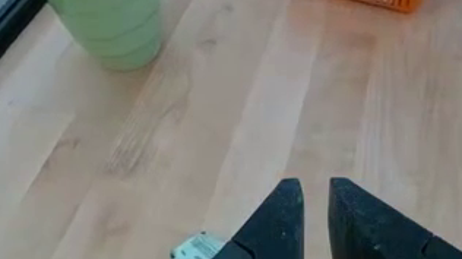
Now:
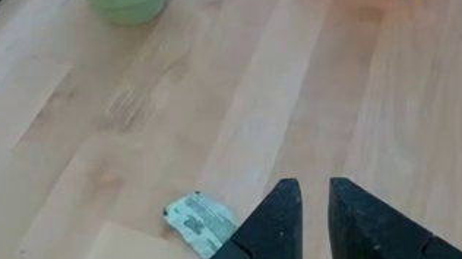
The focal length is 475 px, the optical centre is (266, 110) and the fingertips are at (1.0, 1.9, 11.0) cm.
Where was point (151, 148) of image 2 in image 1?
[155, 191]
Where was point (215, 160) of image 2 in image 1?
[219, 199]
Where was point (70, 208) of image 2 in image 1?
[80, 255]
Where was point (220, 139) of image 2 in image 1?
[222, 178]
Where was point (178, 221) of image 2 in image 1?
out of view
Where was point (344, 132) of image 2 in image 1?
[345, 160]
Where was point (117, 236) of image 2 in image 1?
out of view
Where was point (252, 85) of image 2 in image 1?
[251, 121]
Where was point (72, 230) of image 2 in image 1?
out of view
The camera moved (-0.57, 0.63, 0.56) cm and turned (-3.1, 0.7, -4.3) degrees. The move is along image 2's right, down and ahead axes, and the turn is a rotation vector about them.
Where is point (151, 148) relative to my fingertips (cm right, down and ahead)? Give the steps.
Same point in image 1: (155, 191)
Lens distortion: small
With the camera's turn undone = (155, 191) rotated by (3.1, -0.7, 4.3) degrees = (145, 156)
Shift in y = 156 − 148 = 8 px, too small to triangulate
Depth by eye ≈ 33.8 cm
Right of the camera = (x − centre x) × depth ÷ focal length = (151 − 266) × 33.8 ÷ 475 = -8.2 cm
Down from the camera = (y − centre y) × depth ÷ focal length = (148 − 110) × 33.8 ÷ 475 = 2.7 cm
From the fingertips = (right, down, depth) − fingertips = (-8.2, 2.7, 33.8) − (1.0, 1.9, 11.0) = (-9.2, 0.8, 22.8) cm
Between the fingers? no
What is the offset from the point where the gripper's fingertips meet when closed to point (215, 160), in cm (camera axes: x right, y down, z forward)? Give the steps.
Same point in image 1: (219, 199)
Lens distortion: small
With the camera's turn undone = (219, 199) rotated by (3.1, -0.7, 4.3) degrees = (208, 169)
Shift in y = 169 − 160 = 9 px, too small to triangulate
Depth by eye ≈ 33.1 cm
Right of the camera = (x − centre x) × depth ÷ focal length = (215 − 266) × 33.1 ÷ 475 = -3.6 cm
Down from the camera = (y − centre y) × depth ÷ focal length = (160 − 110) × 33.1 ÷ 475 = 3.5 cm
From the fingertips = (right, down, depth) − fingertips = (-3.6, 3.5, 33.1) − (1.0, 1.9, 11.0) = (-4.6, 1.6, 22.1) cm
Between the fingers? no
